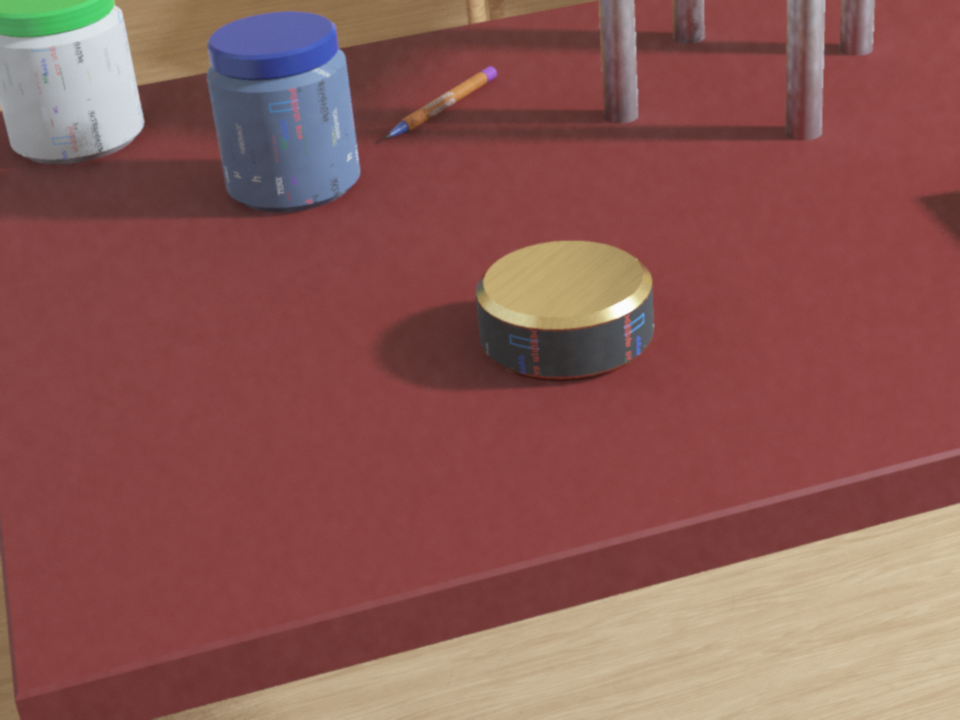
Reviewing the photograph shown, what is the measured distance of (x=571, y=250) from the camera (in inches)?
32.22

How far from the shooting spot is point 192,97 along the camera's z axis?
1135 mm

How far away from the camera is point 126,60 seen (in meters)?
1.05

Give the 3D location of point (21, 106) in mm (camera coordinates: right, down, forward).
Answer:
(-286, -158, 1032)

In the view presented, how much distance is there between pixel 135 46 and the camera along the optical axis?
3.22 m

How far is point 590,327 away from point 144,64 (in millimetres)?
2525

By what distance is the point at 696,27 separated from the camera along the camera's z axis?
1.14 m

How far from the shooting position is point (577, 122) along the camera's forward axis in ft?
3.42

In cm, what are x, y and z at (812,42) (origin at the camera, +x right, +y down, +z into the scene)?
(19.3, -18.4, 96.0)

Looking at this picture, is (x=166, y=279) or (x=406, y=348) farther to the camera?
(x=166, y=279)

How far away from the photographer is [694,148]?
0.99m

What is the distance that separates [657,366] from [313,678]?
0.91 m

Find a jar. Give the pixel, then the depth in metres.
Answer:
[282, 111], 0.927 metres

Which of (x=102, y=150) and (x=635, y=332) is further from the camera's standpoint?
(x=102, y=150)

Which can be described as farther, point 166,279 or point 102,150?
point 102,150

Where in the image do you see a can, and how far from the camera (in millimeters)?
(565, 310), 767 millimeters

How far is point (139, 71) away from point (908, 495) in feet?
8.52

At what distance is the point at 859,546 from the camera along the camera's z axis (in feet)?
5.62

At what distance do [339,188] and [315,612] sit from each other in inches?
14.75
